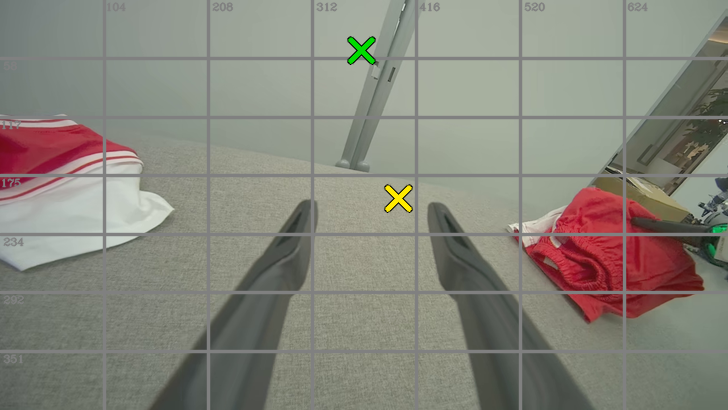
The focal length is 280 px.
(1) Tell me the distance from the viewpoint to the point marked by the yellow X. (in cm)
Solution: 37.3cm
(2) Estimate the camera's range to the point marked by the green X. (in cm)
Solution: 55.6cm
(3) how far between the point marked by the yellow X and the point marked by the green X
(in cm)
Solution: 35.4cm
